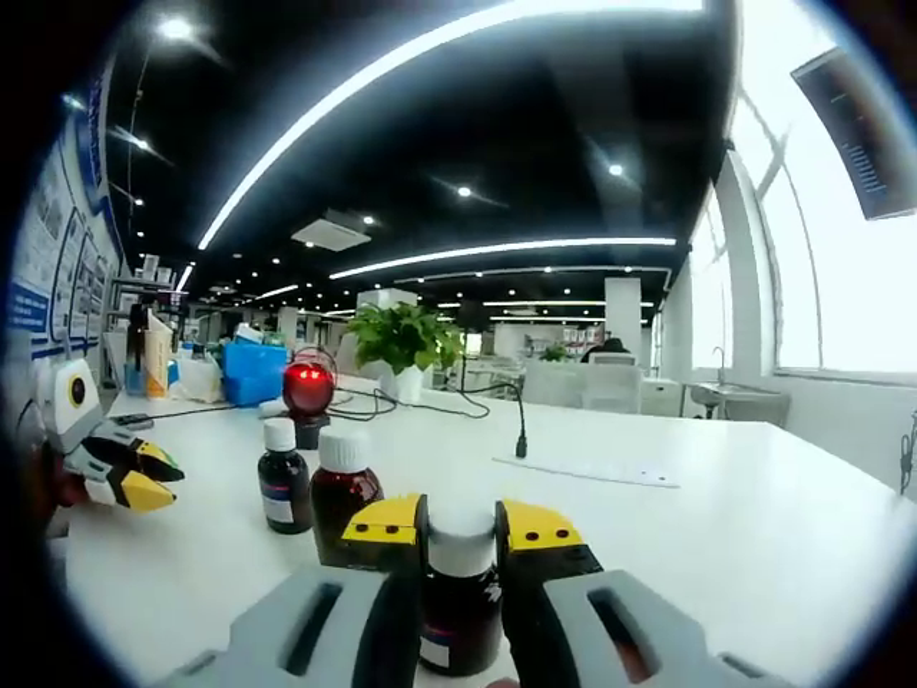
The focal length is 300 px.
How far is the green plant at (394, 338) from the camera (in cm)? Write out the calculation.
Real size ≈ 30.8 cm
Opposite edges: (358, 338), (459, 338)
Apparent size = 459 - 358 = 101 px
Depth = focal length × real size / apparent size = 300 × 30.8 / 101 = 91.5 cm
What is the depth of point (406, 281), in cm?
532.6
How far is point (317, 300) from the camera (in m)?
5.238
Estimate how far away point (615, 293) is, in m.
4.767
